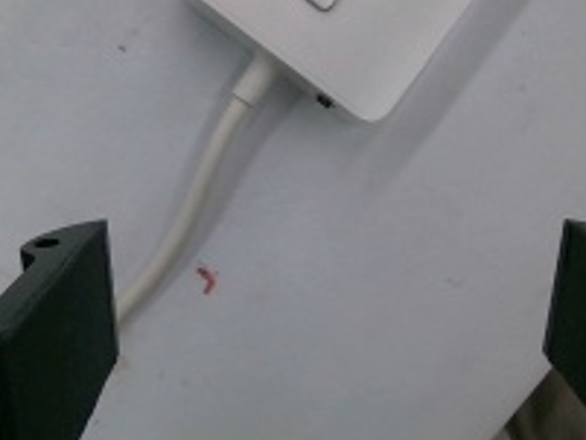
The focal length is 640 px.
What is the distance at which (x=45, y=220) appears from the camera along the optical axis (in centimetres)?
24.1

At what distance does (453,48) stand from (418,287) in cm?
9.5

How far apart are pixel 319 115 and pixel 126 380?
0.432 ft

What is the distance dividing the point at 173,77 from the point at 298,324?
4.29 inches

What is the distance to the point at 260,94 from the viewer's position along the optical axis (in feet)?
0.745

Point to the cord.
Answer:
(199,196)

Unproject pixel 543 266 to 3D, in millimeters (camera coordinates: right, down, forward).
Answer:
(104, 20, 265)

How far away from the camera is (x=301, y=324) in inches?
10.18

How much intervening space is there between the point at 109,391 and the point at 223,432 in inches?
1.98

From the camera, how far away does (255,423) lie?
0.263 metres

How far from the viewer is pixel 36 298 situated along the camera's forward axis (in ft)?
0.258

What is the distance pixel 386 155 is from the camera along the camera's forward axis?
251 mm

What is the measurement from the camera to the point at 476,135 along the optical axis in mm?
254

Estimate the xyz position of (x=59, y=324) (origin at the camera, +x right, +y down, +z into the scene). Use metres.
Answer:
(-0.032, 0.014, 0.085)

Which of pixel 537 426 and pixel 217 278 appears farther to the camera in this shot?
pixel 537 426

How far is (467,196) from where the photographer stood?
10.13 inches

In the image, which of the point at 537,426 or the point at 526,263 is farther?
the point at 537,426
